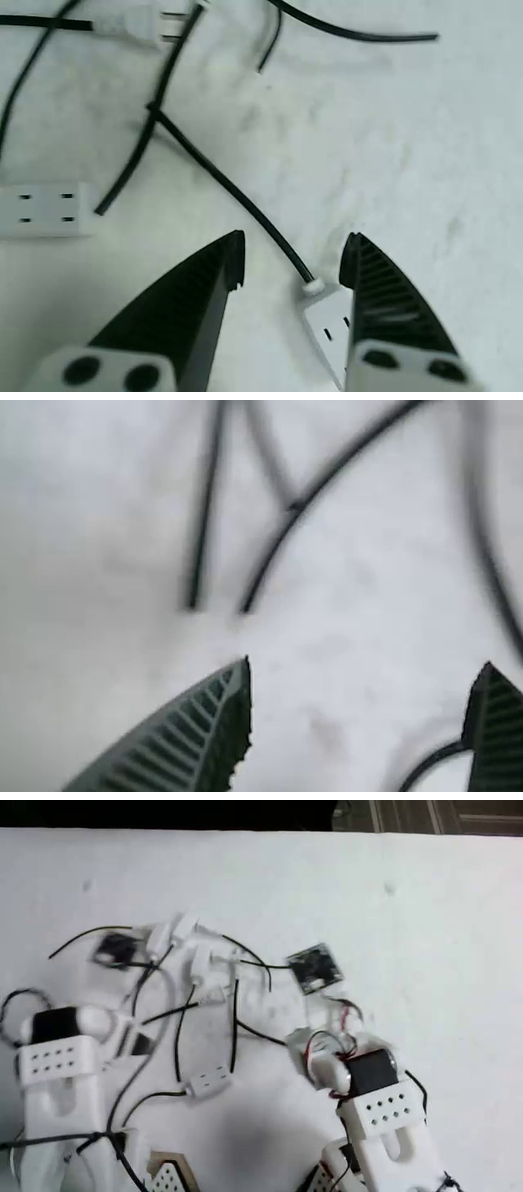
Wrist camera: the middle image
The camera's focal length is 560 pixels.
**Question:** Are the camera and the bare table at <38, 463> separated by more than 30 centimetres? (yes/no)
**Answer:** no

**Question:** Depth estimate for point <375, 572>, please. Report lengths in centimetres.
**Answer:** 18.6 centimetres

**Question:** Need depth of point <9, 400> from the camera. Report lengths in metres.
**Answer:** 0.196 metres

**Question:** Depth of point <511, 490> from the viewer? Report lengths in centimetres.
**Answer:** 17.4 centimetres

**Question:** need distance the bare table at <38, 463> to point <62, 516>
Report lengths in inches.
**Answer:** 0.8 inches

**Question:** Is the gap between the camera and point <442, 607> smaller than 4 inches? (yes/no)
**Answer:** no

